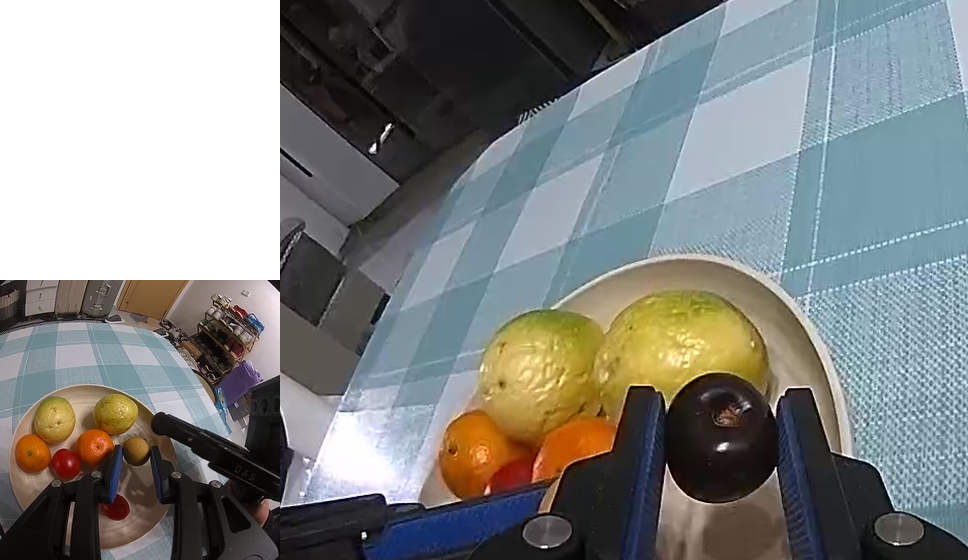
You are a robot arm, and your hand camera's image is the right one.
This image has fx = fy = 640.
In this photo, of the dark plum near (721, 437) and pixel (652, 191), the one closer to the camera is the dark plum near (721, 437).
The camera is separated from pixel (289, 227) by 1.72 metres.
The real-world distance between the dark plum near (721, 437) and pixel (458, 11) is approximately 2.04 metres.
